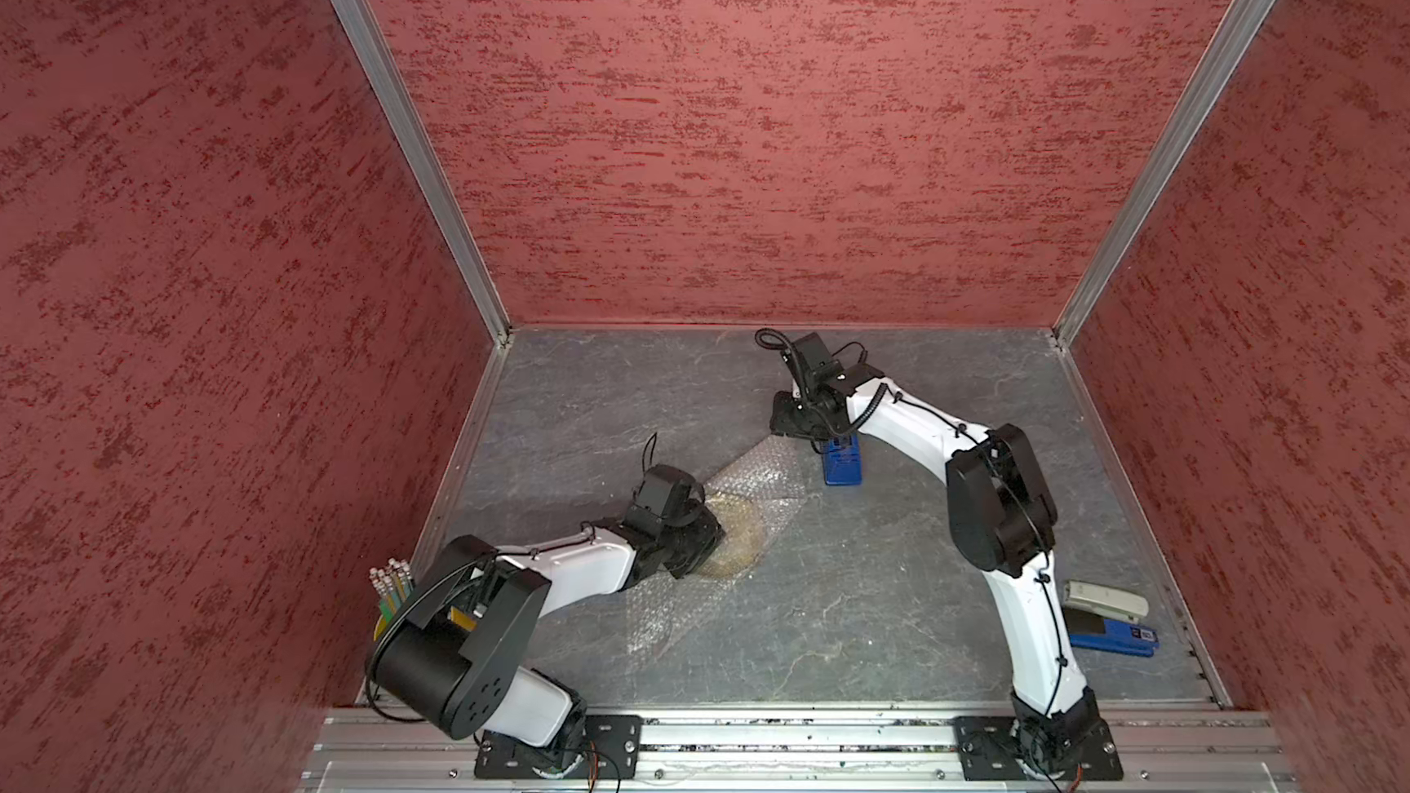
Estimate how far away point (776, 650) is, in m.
0.84
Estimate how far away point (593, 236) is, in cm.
108.7
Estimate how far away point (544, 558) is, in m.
0.53
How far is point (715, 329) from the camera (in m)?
1.26
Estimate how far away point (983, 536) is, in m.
0.58
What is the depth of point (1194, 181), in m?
0.91
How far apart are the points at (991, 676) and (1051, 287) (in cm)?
75.7
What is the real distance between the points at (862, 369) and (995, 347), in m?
0.56
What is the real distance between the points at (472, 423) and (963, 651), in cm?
94.8
